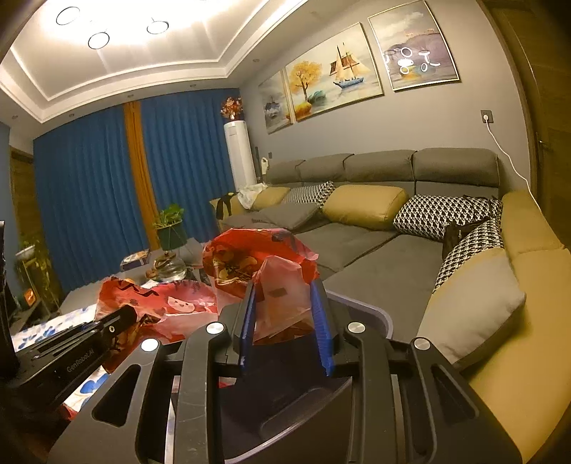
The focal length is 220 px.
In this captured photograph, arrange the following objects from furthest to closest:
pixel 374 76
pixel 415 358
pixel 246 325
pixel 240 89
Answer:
1. pixel 240 89
2. pixel 374 76
3. pixel 246 325
4. pixel 415 358

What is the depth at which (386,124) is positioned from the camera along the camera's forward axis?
1523 mm

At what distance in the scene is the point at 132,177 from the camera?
8.278 ft

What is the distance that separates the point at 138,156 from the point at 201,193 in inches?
45.54

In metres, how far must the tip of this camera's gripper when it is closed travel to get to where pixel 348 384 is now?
0.098

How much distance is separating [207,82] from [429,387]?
12.106 ft

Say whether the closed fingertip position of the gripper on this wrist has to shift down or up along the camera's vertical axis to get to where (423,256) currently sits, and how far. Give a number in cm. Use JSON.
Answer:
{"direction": "down", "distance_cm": 7.1}

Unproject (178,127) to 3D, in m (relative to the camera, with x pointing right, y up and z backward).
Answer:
(-1.576, 1.601, -2.779)

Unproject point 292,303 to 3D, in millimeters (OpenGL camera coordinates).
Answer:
(5, -41, -127)

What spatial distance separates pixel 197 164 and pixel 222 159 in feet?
1.352

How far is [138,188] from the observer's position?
2.604 m

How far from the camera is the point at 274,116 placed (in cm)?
268.7

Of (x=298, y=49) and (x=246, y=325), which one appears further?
(x=298, y=49)

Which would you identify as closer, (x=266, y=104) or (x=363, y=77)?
(x=363, y=77)

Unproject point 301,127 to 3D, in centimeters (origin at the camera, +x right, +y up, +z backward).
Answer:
(20.6, 123.4, -237.0)

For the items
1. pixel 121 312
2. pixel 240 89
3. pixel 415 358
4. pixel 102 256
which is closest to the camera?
pixel 415 358

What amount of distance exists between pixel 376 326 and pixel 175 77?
3448mm

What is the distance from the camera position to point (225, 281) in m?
0.132

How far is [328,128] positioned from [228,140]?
5.532 ft

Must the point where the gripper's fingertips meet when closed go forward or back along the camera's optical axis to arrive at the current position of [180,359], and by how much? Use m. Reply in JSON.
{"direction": "back", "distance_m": 0.067}

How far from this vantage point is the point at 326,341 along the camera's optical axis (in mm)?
74

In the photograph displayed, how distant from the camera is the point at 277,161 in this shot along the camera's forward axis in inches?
118.31

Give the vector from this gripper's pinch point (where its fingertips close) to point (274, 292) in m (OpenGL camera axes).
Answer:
(-0.006, 0.003, 0.009)

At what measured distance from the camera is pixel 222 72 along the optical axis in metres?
2.572

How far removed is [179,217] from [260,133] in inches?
89.17

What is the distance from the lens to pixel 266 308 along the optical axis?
0.122 meters
